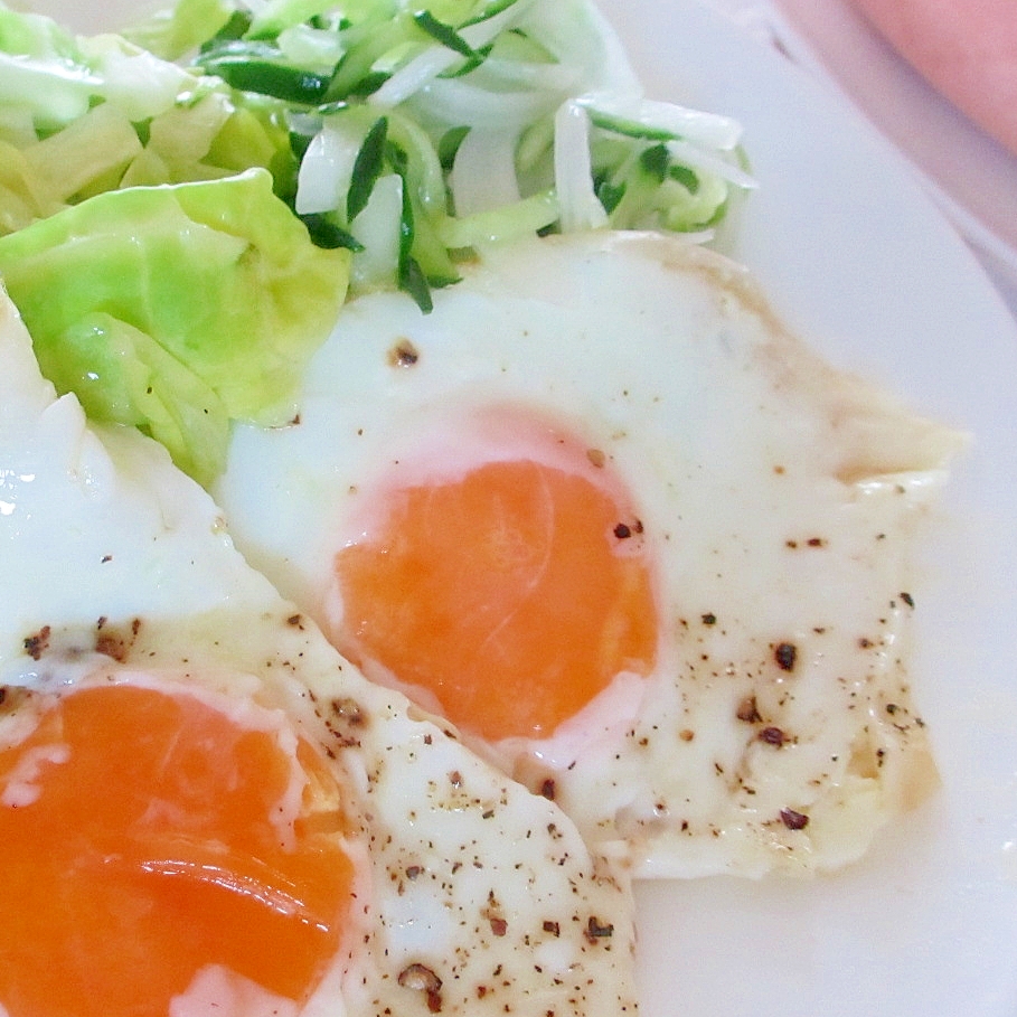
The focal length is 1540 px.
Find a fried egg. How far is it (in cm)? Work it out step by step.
Pixel: (618, 545)
Endpoints: (328, 347), (930, 765)
Span in pixels = sqrt((930 - 328)^2 + (765 - 347)^2) = 733 px
Actual span: about 8.7 cm
Distance from the camera = focal length * actual span / span in pixels = 1540 * 8.7 / 733 = 18.3 cm
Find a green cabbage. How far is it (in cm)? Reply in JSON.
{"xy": [176, 305], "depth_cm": 17.5}
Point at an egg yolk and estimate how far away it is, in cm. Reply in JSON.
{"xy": [139, 863], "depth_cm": 15.4}
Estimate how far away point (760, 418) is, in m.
0.194
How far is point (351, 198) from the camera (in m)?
0.185
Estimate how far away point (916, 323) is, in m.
0.210
